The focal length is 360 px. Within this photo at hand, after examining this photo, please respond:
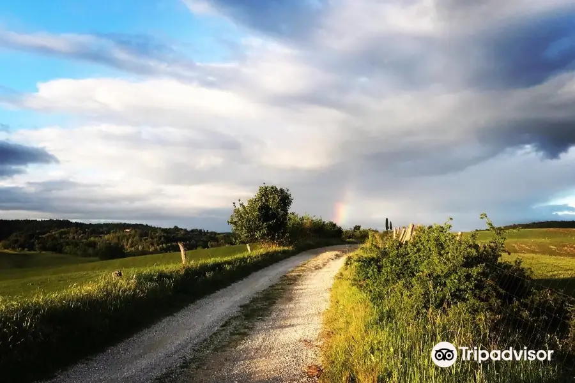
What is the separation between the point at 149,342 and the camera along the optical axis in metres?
10.0

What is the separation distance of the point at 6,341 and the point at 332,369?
7437 millimetres

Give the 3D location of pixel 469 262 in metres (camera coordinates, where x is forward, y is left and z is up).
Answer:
(11.25, -5.62, -2.20)

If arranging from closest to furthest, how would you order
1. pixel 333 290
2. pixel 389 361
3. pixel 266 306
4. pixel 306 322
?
pixel 389 361
pixel 306 322
pixel 266 306
pixel 333 290

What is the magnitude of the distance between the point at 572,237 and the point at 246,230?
141 ft

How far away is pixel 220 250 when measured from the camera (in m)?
57.8

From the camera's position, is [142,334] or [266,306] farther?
[266,306]

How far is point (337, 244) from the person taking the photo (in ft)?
180

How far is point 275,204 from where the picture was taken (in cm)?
4188

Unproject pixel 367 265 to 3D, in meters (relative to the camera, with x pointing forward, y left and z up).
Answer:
(15.61, -3.41, -3.19)

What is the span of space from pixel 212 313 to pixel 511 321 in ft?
31.6

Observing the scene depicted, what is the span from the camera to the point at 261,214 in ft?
134

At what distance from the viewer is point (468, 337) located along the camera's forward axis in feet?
25.9

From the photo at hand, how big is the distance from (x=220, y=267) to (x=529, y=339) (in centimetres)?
1647

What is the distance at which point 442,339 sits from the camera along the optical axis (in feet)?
25.8

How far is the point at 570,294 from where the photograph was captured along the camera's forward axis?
15.3 m

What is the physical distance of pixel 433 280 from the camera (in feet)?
36.6

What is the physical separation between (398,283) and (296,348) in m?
5.00

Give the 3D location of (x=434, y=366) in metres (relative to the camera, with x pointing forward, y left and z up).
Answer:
(6.44, -2.61, -3.09)

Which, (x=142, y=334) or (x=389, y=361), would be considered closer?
(x=389, y=361)

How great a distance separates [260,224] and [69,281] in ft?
62.4

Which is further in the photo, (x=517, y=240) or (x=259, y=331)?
(x=517, y=240)

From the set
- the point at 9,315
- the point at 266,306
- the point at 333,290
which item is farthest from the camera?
the point at 333,290
